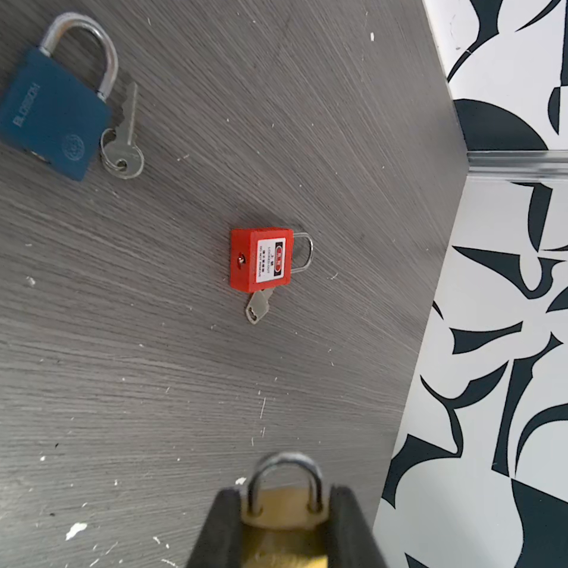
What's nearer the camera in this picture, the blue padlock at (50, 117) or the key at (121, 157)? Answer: I'd say the blue padlock.
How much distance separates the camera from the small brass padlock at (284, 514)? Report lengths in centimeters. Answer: About 8.2 centimeters.
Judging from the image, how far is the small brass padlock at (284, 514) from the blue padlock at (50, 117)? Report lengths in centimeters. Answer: Looks like 16.4 centimeters.
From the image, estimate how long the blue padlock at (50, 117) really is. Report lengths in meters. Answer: Around 0.063 meters, longest side.
